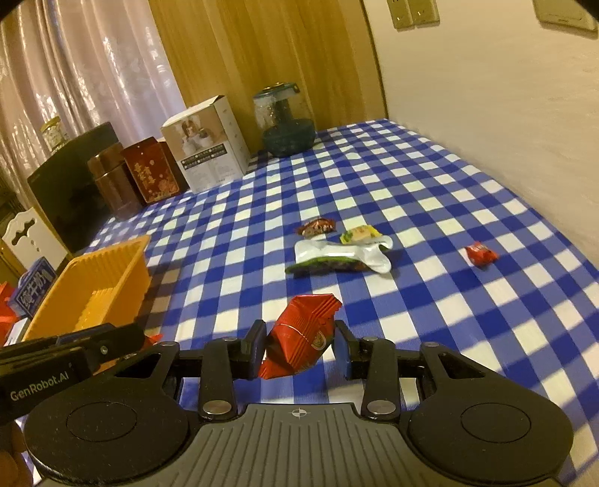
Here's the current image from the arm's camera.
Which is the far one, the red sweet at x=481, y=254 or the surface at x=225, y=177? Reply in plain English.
Ranking the red sweet at x=481, y=254 and the surface at x=225, y=177 by depth, the farther comes out as the surface at x=225, y=177.
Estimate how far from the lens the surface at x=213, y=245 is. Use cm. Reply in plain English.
From where the picture was taken, the surface at x=213, y=245 is about 41.7 cm away.
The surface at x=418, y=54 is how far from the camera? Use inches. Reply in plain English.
The surface at x=418, y=54 sits 15.9 in from the camera.
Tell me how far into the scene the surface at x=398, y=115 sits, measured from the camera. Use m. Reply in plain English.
The camera is separated from the surface at x=398, y=115 by 0.626 m.
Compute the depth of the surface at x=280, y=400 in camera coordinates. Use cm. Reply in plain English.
The estimated depth of the surface at x=280, y=400 from the camera is 20.5 cm.
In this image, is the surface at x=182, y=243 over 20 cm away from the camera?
yes
